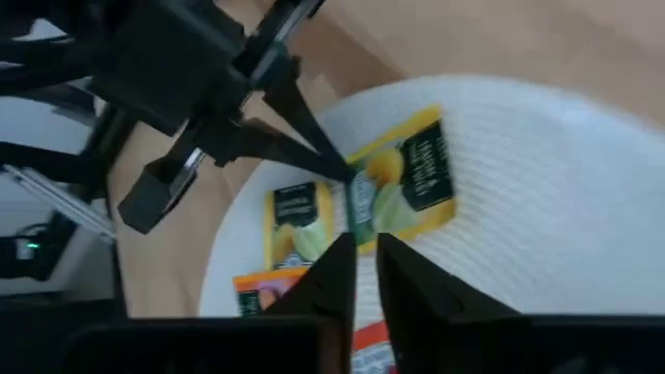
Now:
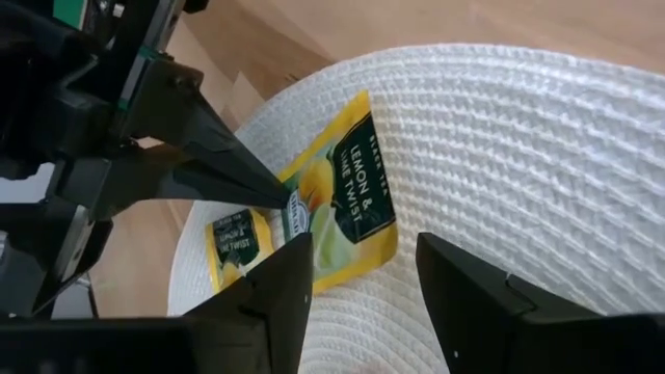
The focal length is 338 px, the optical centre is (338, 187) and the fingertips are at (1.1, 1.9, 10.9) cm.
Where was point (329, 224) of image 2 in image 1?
[394, 197]
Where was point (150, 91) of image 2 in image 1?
[278, 79]
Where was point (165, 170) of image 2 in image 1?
[273, 137]
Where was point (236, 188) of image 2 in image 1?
[317, 160]
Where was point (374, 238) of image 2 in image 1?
[434, 208]
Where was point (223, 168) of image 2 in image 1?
[308, 143]
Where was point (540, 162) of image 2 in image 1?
[562, 172]
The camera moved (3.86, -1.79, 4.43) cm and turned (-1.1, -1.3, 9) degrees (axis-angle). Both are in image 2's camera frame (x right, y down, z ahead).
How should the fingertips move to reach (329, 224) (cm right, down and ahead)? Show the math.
In image 1: (394, 197)
Lens distortion: small
Without the rotation = (394, 197) rotated by (1.1, 1.3, -9) degrees = (402, 181)
Disparity in x = 402 − 329 = 73 px
Pixels from centre = 402 − 338 = 64 px
Depth = (focal length × move right − pixels from centre × move ahead) ÷ disparity = (338 × 3.86 − 64 × 4.43) ÷ 73 = (1304.68 − 283.52) ÷ 73 = 1021.16 ÷ 73 = 14.0 cm
Right of the camera = (x − centre x) × depth ÷ focal length = (329 − 338) × 14.0 ÷ 338 = -0.4 cm
Down from the camera = (y − centre y) × depth ÷ focal length = (224 − 187) × 14.0 ÷ 338 = 1.5 cm
From the fingertips = (right, down, depth) − fingertips = (-0.4, 1.5, 14.0) − (1.1, 1.9, 10.9) = (-1.5, -0.4, 3.1) cm
Between the fingers? no
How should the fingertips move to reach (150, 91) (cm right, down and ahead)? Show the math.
In image 1: (278, 79)
Lens distortion: small
Without the rotation = (278, 79) rotated by (1.1, 1.3, -9) degrees = (269, 82)
Disparity in x = 269 − 150 = 119 px
Pixels from centre = 269 − 338 = -69 px
Depth = (focal length × move right − pixels from centre × move ahead) ÷ disparity = (338 × 3.86 − (-69) × 4.43) ÷ 119 = (1304.68 − (-305.67)) ÷ 119 = 1610.35 ÷ 119 = 13.5 cm
Right of the camera = (x − centre x) × depth ÷ focal length = (150 − 338) × 13.5 ÷ 338 = -7.5 cm
Down from the camera = (y − centre y) × depth ÷ focal length = (91 − 187) × 13.5 ÷ 338 = -3.8 cm
From the fingertips = (right, down, depth) − fingertips = (-7.5, -3.8, 13.5) − (1.1, 1.9, 10.9) = (-8.6, -5.7, 2.6) cm
Between the fingers? no
